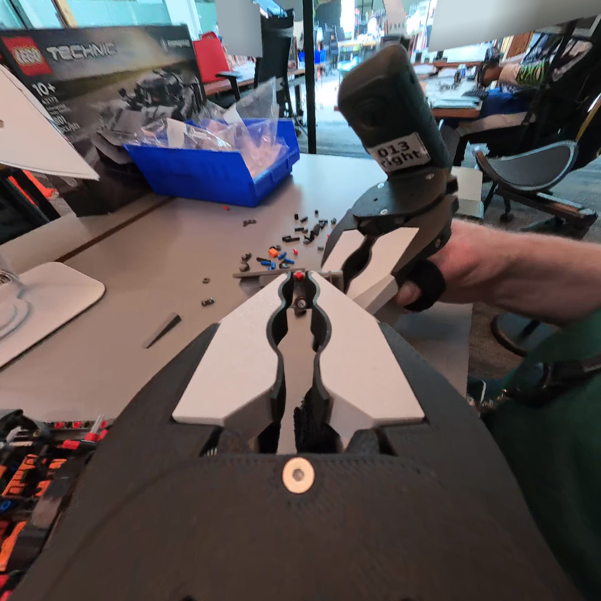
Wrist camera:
The actual distance between the spot at column 38, row 179 and the spot at column 107, row 16 is close to 4694 millimeters.
The range from the camera to the spot at column 587, row 484 is 129 millimeters.
From the camera's viewpoint, the farther of the spot at column 582, row 63 and the spot at column 206, row 165 is the spot at column 582, row 63.
The range from the camera to the spot at column 38, row 179 is 2520 millimeters.
